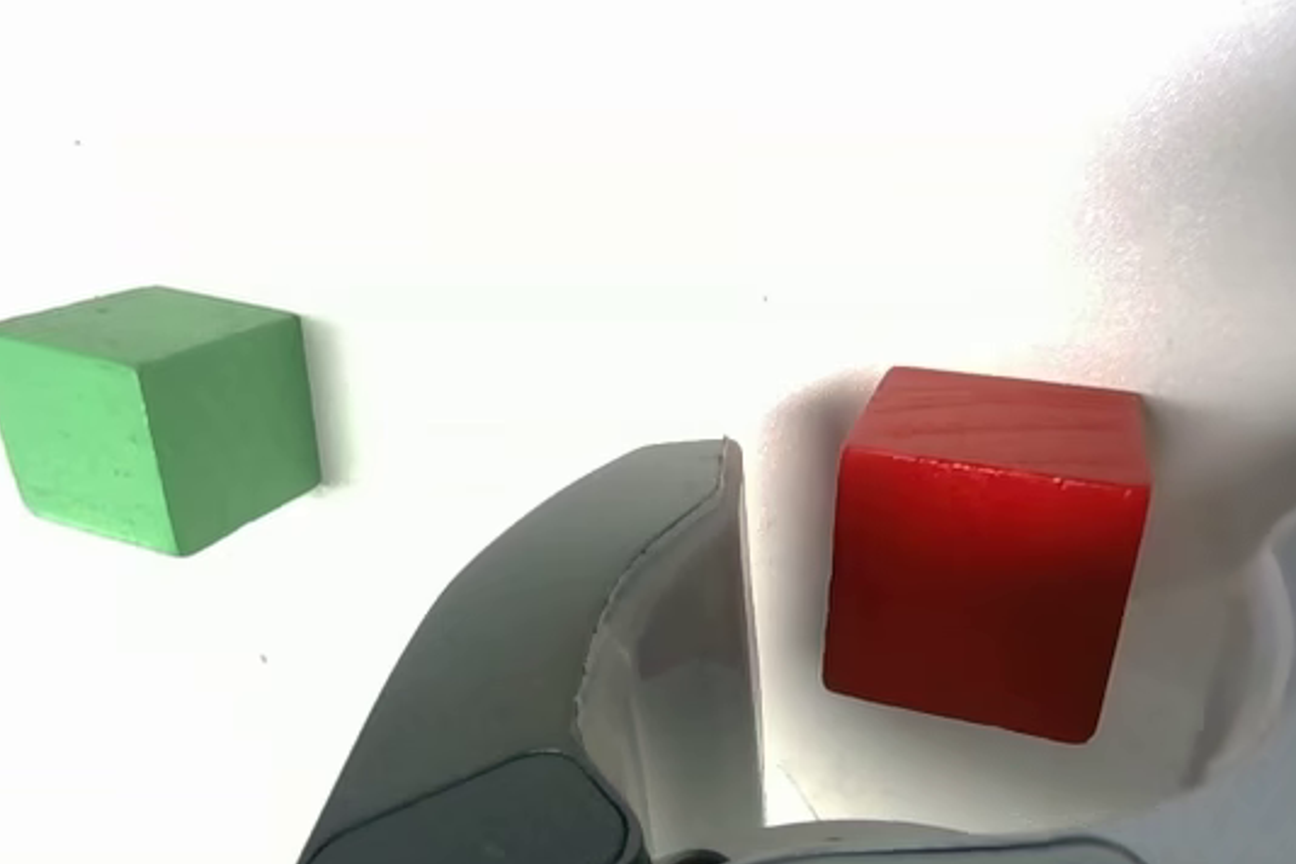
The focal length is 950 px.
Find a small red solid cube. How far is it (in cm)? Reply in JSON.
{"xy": [984, 547], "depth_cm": 12.6}
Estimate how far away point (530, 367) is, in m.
0.184
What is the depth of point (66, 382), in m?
0.170
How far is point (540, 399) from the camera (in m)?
0.187
